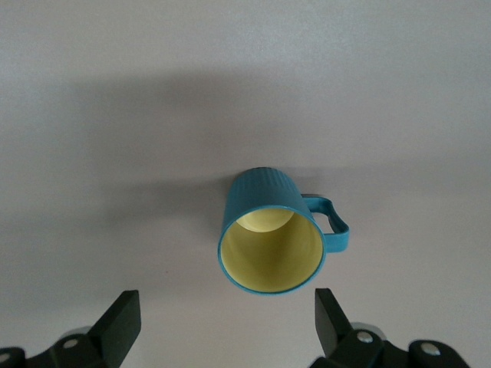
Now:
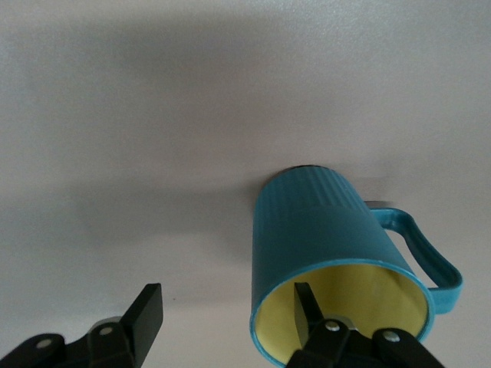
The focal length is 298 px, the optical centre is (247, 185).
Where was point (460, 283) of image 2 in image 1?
[347, 230]
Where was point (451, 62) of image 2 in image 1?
[347, 103]
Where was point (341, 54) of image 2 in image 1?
[280, 97]
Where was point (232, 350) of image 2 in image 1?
[211, 319]
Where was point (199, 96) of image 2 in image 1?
[192, 120]
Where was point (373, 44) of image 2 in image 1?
[298, 91]
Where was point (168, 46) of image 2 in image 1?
[174, 89]
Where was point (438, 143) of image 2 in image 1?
[347, 154]
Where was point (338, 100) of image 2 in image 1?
[280, 124]
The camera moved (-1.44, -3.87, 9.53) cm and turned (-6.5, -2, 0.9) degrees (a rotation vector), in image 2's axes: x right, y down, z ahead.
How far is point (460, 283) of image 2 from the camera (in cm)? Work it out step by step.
In image 1: (347, 230)
Lens distortion: small
Corrected for the turn = (347, 230) rotated by (6.5, 2, -0.9) degrees = (358, 195)
Disparity in x = 358 - 460 = -102 px
Pixels from centre = 358 - 247 = 111 px
Depth = (focal length * move right - pixels from centre * move ahead) / disparity = (298 * (-1.44) - 111 * 9.53) / (-102) = (-429.12 - 1057.83) / (-102) = -1486.95 / (-102) = 14.6 cm
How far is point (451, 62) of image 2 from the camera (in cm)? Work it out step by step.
In image 1: (347, 103)
Lens distortion: small
Corrected for the turn = (347, 103) rotated by (6.5, 2, -0.9) degrees = (361, 62)
Disparity in x = 361 - 451 = -90 px
Pixels from centre = 361 - 247 = 114 px
Depth = (focal length * move right - pixels from centre * move ahead) / disparity = (298 * (-1.44) - 114 * 9.53) / (-90) = (-429.12 - 1086.42) / (-90) = -1515.54 / (-90) = 16.8 cm
